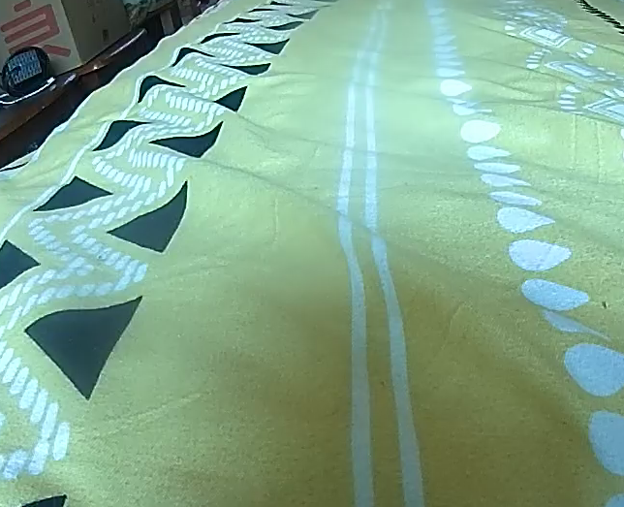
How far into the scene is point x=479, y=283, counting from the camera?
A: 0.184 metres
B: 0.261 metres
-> A
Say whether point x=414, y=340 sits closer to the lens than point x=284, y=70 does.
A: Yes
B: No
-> A
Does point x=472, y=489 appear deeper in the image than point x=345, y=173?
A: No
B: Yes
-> A
